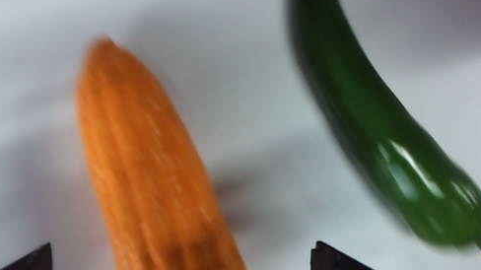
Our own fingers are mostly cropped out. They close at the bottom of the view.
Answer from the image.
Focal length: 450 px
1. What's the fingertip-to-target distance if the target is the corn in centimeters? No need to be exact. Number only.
2
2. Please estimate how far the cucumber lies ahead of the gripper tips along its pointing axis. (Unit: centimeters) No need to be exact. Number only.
6
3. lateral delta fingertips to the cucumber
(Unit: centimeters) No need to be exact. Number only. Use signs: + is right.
+8
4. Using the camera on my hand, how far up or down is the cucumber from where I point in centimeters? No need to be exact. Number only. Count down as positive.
-3
